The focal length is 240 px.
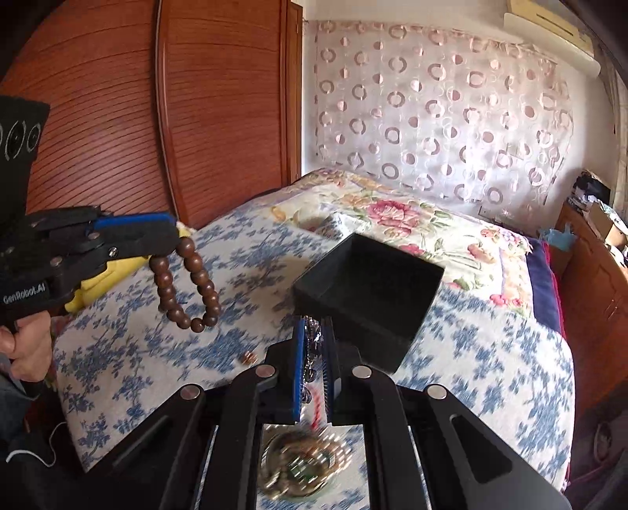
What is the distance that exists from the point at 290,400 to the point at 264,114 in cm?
128.4

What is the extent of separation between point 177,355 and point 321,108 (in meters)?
2.28

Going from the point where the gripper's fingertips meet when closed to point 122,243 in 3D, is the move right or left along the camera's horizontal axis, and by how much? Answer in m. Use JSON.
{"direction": "left", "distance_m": 0.095}

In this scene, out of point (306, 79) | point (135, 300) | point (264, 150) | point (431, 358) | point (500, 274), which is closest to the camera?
point (431, 358)

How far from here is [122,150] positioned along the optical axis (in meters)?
0.57

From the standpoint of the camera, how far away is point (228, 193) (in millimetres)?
1066

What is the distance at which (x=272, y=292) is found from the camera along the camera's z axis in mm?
307

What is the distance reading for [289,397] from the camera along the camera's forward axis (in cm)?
7.0

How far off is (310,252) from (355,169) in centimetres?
194.9

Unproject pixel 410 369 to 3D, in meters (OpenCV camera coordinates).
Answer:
(0.100, 0.107, 0.216)

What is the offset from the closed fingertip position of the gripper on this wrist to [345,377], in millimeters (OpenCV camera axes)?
(10, 3, -52)

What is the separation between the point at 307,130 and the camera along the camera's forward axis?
2.09 meters

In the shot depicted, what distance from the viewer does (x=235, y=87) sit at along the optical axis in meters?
0.82

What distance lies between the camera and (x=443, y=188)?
1731mm

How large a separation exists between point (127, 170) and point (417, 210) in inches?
51.18

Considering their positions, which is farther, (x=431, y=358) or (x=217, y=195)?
(x=217, y=195)

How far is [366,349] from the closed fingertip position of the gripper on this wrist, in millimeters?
109

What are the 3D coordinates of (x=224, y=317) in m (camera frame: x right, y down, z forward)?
(-0.106, 0.063, 0.272)

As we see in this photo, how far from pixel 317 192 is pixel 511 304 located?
101.5 centimetres

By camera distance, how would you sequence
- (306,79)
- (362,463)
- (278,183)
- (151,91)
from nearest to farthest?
1. (362,463)
2. (151,91)
3. (278,183)
4. (306,79)

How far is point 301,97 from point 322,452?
2453 mm

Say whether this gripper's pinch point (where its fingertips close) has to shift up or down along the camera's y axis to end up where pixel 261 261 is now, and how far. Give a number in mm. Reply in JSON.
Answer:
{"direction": "up", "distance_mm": 41}

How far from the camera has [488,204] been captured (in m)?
1.56

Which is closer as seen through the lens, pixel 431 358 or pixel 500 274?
pixel 431 358

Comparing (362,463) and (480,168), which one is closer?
(362,463)

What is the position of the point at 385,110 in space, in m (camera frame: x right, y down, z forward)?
(0.594, -1.266, 1.627)

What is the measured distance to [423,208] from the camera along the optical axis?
1.15 metres
